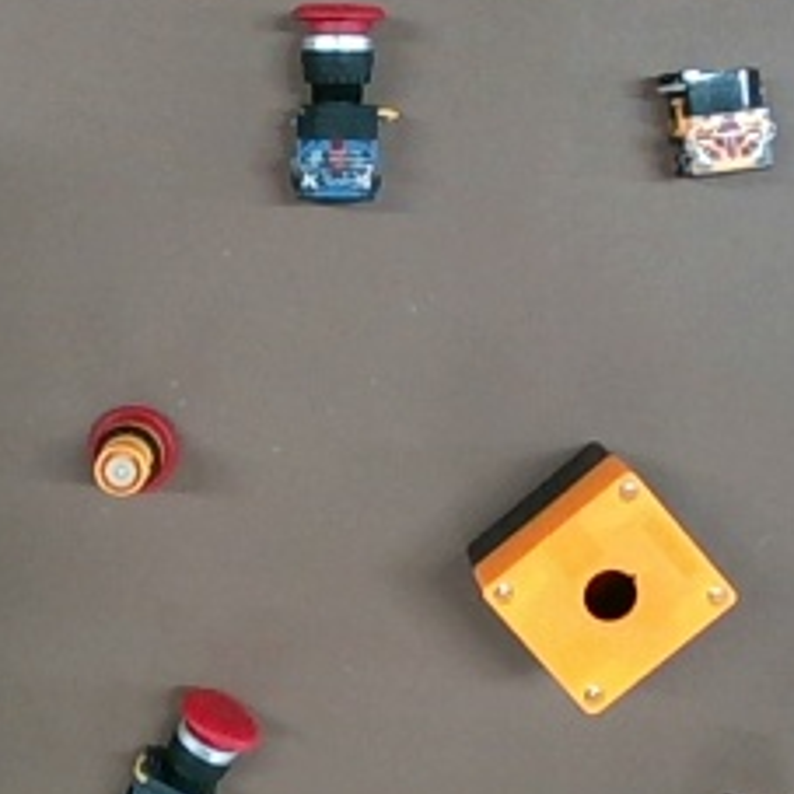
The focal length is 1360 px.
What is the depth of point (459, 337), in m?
0.589
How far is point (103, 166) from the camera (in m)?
0.575
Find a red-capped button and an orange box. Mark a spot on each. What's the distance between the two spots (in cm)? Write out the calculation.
Red-capped button: at (218, 718), depth ≈ 59.6 cm
Orange box: at (592, 571), depth ≈ 54.2 cm
Offset in the image plane ≈ 16.9 cm
Depth offset = 59.6 − 54.2 = 5.4 cm
Distance = √(offset in the image plane² + depth offset²) = √(16.9² + 5.4²) = 17.7 cm
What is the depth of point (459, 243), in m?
0.582
